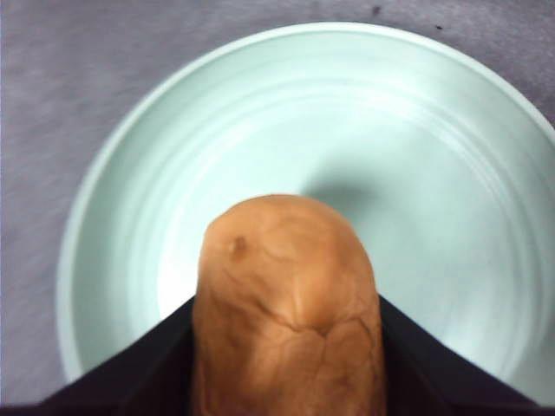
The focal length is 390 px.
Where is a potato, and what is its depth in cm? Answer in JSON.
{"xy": [288, 327], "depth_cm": 7.9}
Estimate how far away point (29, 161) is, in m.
0.19
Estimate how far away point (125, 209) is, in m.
0.16
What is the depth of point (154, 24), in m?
0.19
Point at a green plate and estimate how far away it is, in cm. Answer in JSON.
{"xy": [373, 120], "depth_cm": 16.3}
